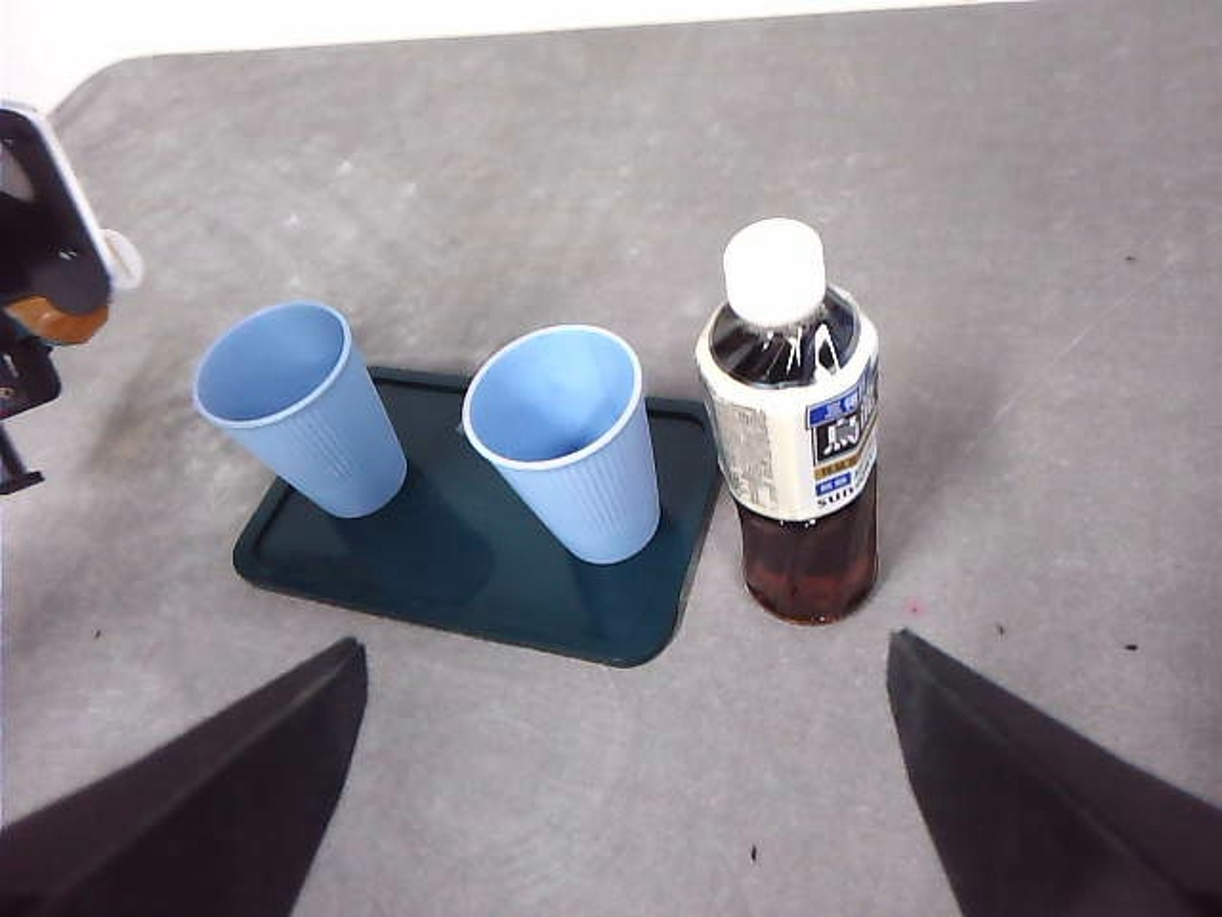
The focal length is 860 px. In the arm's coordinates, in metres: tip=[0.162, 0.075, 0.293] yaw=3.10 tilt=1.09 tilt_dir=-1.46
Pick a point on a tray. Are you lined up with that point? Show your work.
Tray: pixel (365, 554)
Spot straight below the gripper: below the image
Offset right in the image ≈ -0.222 m
Offset up in the image ≈ 0.210 m
Image right, in the arm's axes = (cos(yaw), sin(yaw)) = (cos(3.10), sin(3.10)) = (-0.999, 0.042)
Image up, in the arm's axes = (-sin(yaw), cos(yaw)) = (-0.042, -0.999)
Move = offset right × image right + offset up × image up = -0.222 × (-0.999, 0.042) + 0.210 × (-0.042, -0.999) = (0.213, -0.219) m
New position = tip + move = (0.162, 0.075) + (0.213, -0.219) = (0.375, -0.144) m
Length of the move = √(0.213² + (-0.219)²) = 0.305 m
Lined up (within 0.02 m)? 0.305 ≥ 0.02, so no
